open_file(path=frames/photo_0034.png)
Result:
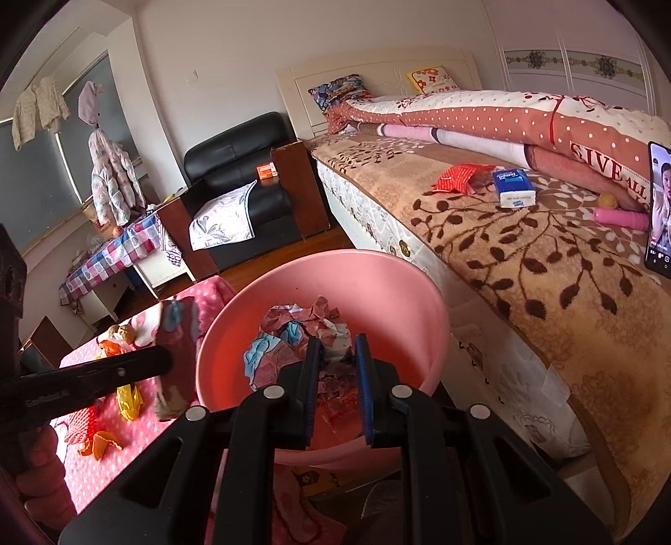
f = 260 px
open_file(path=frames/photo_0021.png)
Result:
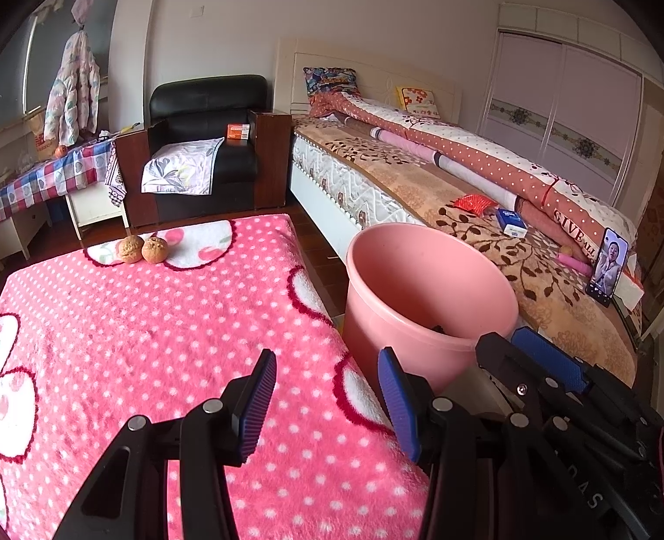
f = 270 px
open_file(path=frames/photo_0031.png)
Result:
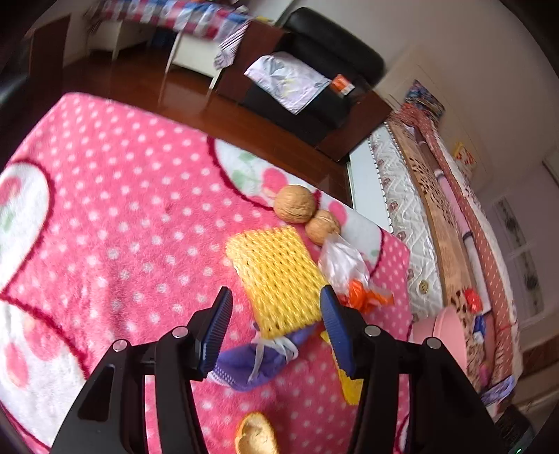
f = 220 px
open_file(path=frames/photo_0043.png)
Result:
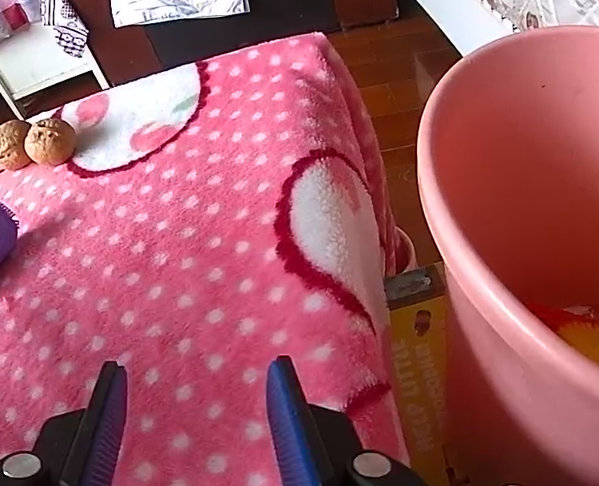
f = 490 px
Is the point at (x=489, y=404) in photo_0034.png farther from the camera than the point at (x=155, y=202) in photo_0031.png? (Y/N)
Y
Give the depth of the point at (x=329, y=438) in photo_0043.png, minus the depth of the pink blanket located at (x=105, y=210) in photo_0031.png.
-3 cm
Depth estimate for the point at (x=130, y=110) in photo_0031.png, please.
15 cm
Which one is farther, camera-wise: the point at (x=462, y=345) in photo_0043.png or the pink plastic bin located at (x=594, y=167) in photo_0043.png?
the pink plastic bin located at (x=594, y=167) in photo_0043.png
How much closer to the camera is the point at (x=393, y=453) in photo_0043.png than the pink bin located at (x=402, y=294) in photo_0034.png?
11 cm
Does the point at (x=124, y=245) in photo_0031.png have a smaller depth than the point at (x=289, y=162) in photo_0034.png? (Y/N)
Y
